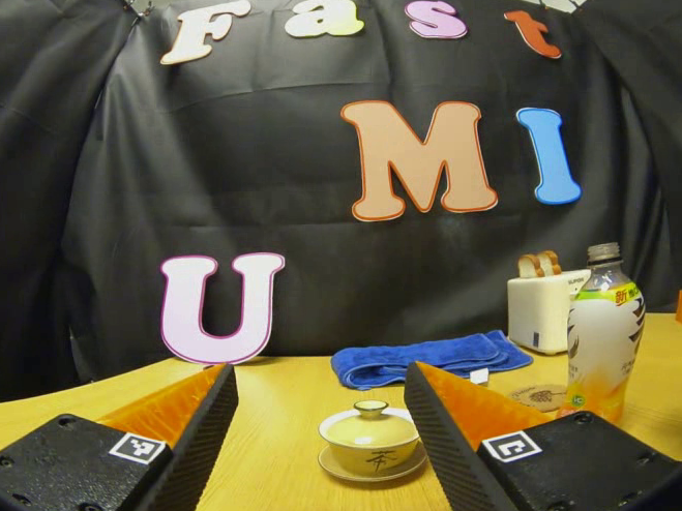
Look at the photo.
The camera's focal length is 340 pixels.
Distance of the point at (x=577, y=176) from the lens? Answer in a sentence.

Measured from the camera, the point at (x=577, y=176) is 71.1 cm away.

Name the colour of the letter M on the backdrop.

The letter M is a peachy tan with a darker orange outline.

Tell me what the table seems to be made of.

The table seems to be made of light-coloured wood.

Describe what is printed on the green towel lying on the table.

The towel on the table is blue rather than green, and no print is visible on it.

